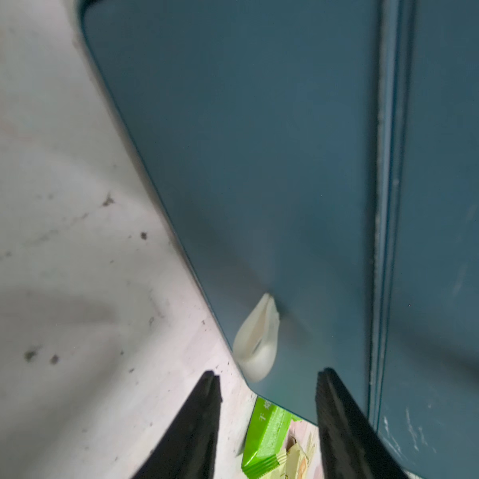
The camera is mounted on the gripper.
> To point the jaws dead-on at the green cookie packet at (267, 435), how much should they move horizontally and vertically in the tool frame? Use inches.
0.1 in left, 4.1 in down.
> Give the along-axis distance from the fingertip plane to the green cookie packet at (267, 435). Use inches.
1.6 in.
